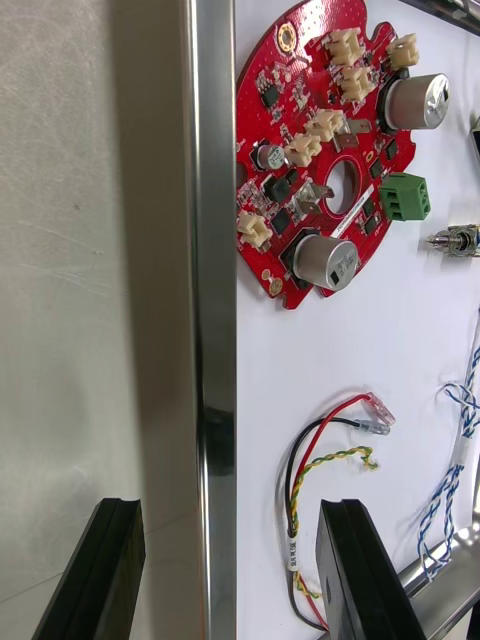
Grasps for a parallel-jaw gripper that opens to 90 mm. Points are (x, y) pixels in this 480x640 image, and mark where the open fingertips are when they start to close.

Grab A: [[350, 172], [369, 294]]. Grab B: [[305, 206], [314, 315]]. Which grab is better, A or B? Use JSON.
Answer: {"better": "B", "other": "misses"}

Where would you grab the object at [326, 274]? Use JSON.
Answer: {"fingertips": [[304, 315], [326, 204]]}

